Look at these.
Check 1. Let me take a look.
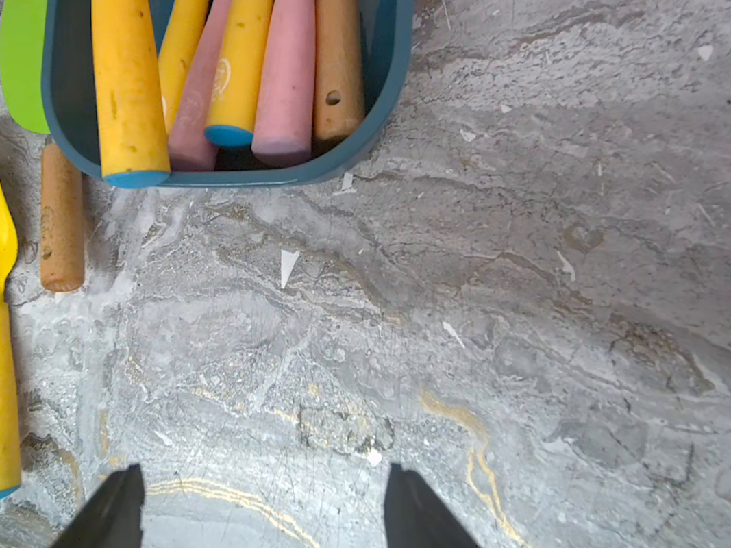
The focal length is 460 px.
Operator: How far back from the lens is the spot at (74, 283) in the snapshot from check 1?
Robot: 21.9 centimeters.
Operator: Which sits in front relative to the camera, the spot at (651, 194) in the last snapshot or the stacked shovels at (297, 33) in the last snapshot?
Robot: The stacked shovels at (297, 33) in the last snapshot.
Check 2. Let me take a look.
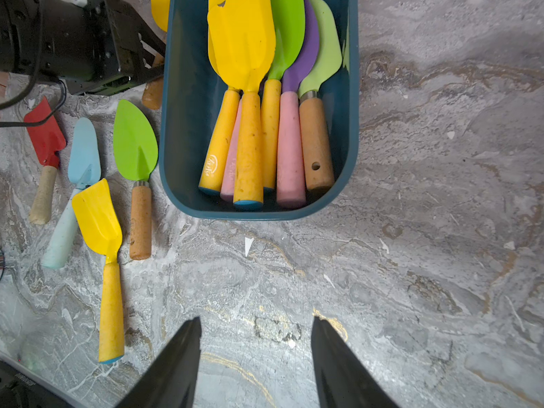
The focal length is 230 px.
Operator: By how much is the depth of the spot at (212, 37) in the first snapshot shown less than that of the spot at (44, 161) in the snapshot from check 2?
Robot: 12.9 centimeters.
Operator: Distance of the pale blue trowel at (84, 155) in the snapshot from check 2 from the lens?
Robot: 31.4 centimeters.
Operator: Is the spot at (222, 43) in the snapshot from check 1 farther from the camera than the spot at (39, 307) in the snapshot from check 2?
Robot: No.
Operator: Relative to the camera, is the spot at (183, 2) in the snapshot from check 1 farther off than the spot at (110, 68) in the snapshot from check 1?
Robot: Yes.
